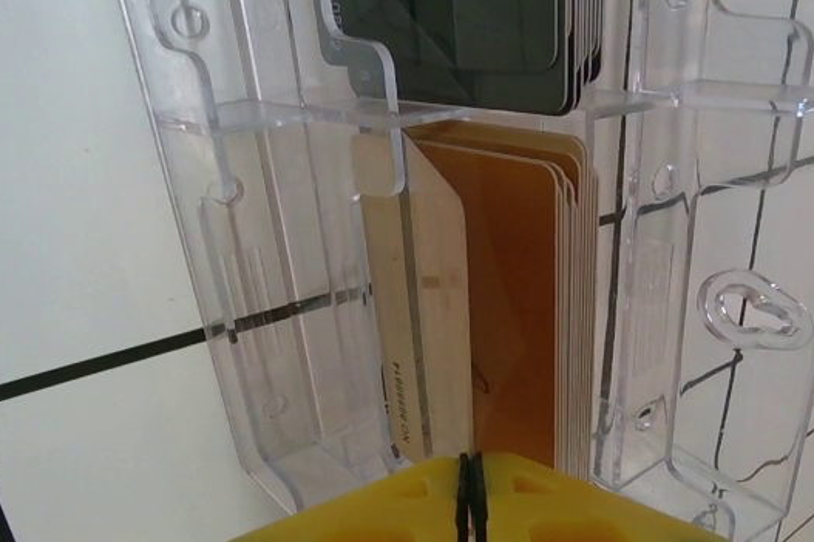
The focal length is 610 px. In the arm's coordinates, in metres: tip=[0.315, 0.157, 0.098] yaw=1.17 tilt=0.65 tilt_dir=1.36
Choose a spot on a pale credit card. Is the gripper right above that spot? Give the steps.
Pale credit card: pixel (413, 335)
Spot straight below the gripper: (273, 312)
Offset right in the image ≈ 0.013 m
Offset up in the image ≈ 0.008 m, ignoring height (the point only appears below the landing spot because of the viewpoint)
Image right, in the arm's axes = (cos(yaw), sin(yaw)) = (cos(1.17), sin(1.17)) = (0.390, 0.921)
Image up, in the arm's axes = (-sin(yaw), cos(yaw)) = (-0.921, 0.390)
Move = offset right × image right + offset up × image up = 0.013 × (0.390, 0.921) + 0.008 × (-0.921, 0.390) = (-0.002, 0.015) m
Target = tip + move = (0.315, 0.157) + (-0.002, 0.015) = (0.313, 0.172) m
Distance to move = √((-0.002)² + 0.015²) = 0.015 m
Lined up (within 0.02 m)? 0.015 < 0.02, so yes
